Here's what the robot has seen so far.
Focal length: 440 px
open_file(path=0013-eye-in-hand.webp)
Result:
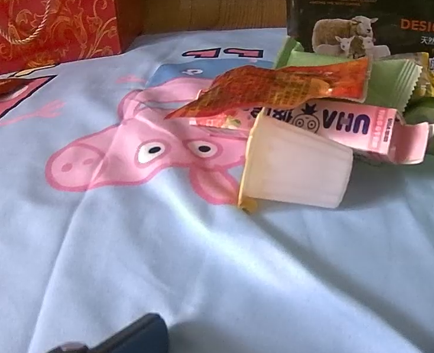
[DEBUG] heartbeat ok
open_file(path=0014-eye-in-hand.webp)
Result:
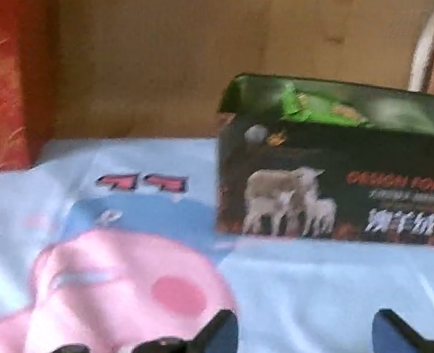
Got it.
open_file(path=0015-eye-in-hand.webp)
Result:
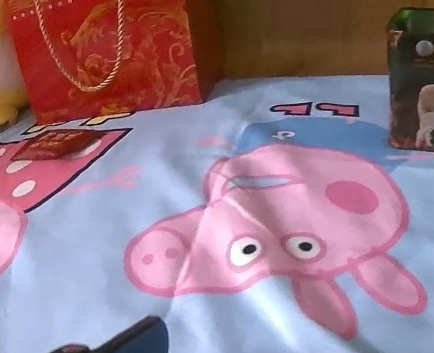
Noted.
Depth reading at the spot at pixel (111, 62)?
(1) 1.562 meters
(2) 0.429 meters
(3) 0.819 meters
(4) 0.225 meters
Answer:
2
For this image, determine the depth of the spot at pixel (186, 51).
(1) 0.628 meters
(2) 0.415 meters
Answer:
2
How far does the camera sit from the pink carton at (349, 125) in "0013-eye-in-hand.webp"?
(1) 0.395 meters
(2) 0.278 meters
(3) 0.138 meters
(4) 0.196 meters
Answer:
4
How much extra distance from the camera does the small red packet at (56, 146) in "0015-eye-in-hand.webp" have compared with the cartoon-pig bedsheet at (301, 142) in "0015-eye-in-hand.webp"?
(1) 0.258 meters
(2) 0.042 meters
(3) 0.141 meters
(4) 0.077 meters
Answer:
4
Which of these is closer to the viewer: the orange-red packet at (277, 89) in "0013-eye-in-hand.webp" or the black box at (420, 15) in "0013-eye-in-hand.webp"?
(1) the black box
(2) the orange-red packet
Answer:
2
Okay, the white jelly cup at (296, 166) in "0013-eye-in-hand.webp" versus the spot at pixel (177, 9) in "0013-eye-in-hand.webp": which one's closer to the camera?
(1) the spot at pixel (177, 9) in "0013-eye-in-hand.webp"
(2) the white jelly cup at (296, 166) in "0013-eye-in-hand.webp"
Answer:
2
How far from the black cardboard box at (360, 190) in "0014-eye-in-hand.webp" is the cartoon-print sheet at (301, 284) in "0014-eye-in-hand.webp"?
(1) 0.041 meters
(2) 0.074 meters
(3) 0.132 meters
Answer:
2
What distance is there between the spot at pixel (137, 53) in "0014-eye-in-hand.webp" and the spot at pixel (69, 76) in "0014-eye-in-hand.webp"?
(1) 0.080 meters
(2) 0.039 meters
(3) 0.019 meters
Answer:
1
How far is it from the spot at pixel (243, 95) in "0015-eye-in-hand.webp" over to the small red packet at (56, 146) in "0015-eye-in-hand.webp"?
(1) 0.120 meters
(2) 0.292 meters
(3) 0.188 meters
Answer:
3
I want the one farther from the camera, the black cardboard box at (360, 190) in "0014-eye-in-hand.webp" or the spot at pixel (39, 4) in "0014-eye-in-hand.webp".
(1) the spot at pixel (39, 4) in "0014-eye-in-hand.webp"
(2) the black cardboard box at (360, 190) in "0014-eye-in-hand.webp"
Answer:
1
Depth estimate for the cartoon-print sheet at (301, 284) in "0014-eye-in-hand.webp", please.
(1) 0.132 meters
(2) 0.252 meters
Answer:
2
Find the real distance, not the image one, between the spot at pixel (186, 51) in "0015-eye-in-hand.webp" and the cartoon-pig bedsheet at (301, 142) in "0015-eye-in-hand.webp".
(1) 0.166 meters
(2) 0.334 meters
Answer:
1
